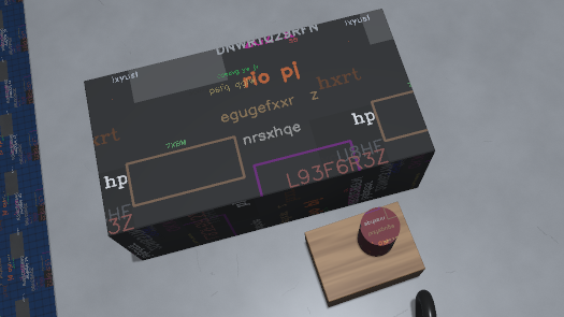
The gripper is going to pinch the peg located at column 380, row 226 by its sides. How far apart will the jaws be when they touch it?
3.0 cm
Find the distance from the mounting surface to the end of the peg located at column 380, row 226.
3.8 cm
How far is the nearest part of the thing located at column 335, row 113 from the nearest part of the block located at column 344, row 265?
1.6 cm
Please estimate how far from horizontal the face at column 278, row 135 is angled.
0°
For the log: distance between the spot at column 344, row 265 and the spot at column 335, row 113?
12.2 cm
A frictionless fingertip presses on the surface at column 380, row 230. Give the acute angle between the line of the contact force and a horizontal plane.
90°
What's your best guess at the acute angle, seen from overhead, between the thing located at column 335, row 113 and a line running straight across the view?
14°
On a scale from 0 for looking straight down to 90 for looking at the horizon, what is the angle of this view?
23°
